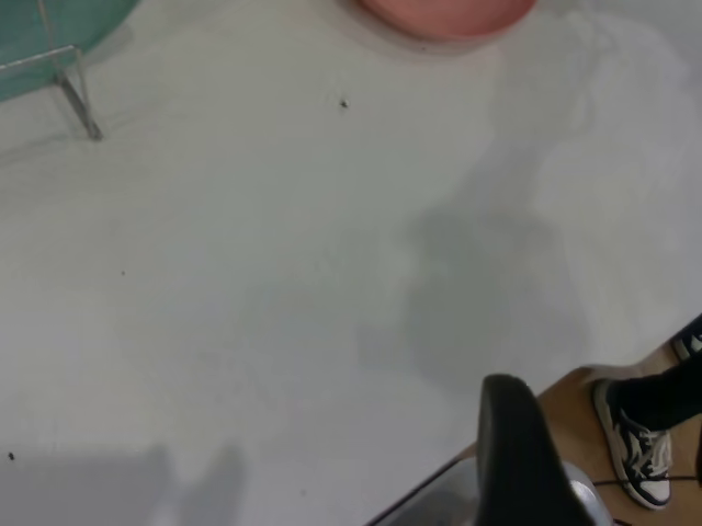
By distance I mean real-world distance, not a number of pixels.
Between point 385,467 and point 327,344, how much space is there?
7.6cm

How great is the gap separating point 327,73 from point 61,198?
0.177 meters

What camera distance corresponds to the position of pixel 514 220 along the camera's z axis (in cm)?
45.2

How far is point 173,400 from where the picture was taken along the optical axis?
1.140 feet

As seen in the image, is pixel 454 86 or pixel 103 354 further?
pixel 454 86

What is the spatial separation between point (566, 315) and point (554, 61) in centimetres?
19.7

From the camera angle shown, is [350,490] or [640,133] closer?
[350,490]

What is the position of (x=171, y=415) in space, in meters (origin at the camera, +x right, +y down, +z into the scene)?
(-0.095, 0.074, 0.345)

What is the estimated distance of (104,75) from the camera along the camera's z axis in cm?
37.3

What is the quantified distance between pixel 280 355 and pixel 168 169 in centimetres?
12.1

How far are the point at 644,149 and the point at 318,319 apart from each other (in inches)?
11.91

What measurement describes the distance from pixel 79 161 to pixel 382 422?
0.218 metres

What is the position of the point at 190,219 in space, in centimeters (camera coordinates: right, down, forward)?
(-9.4, -2.9, 37.5)

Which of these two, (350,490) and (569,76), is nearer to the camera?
(350,490)

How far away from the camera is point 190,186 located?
14.92 inches

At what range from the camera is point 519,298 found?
43.6cm

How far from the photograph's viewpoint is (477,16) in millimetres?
485

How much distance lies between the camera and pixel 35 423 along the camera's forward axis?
0.322 metres

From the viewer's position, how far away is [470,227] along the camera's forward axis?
438 mm

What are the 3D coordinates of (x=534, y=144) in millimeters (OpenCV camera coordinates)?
(125, -90, 478)

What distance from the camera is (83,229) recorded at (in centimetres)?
35.2
